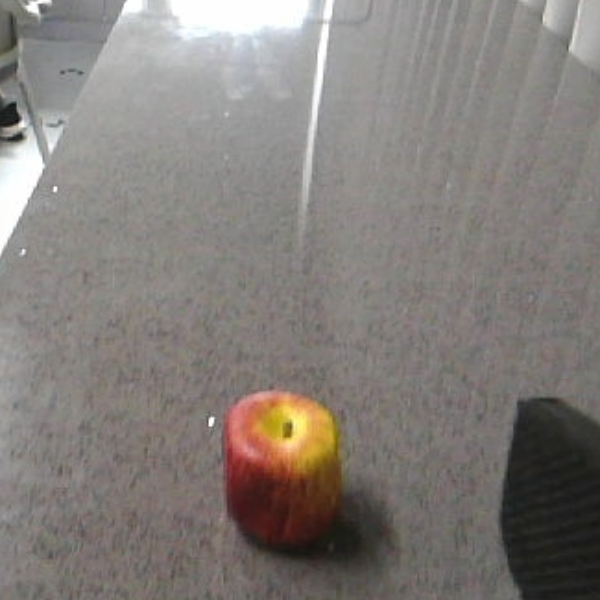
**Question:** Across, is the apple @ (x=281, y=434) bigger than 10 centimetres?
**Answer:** No.

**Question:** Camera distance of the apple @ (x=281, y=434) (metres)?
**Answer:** Its depth is about 0.49 metres.

